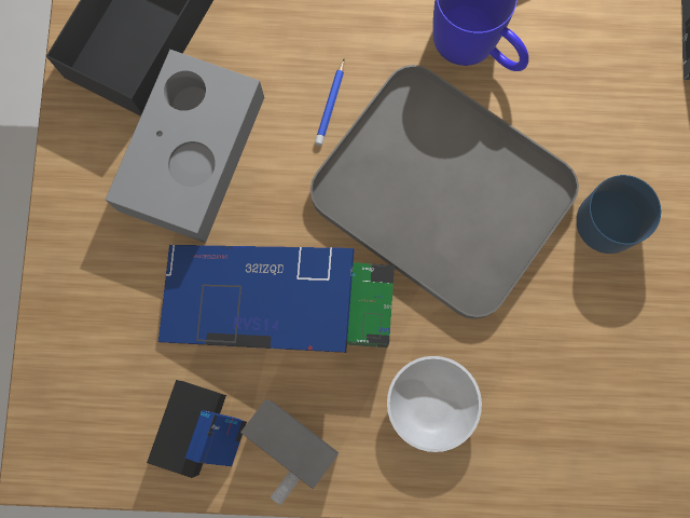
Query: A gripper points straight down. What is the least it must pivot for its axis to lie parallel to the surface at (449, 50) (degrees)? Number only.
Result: 5
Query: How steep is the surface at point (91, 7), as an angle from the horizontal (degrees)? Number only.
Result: 90
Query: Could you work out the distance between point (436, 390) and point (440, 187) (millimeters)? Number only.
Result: 219
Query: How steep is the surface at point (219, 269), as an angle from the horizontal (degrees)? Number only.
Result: 16
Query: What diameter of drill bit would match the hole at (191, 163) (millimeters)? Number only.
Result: 49
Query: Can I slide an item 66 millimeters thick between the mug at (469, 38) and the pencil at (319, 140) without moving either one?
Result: yes
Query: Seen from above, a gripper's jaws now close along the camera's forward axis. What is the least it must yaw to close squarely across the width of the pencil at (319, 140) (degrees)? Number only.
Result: 74
